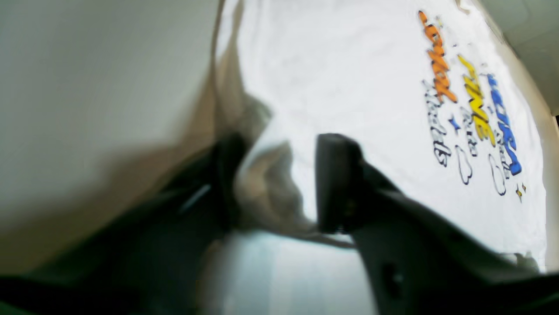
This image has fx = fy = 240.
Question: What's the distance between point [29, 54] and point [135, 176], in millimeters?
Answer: 49 millimetres

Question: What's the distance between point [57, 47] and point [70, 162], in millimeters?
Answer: 40 millimetres

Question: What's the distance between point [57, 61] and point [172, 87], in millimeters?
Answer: 36 millimetres

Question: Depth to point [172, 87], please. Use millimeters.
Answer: 97 millimetres

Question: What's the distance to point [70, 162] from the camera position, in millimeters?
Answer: 75 millimetres

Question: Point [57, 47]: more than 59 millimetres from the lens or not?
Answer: yes

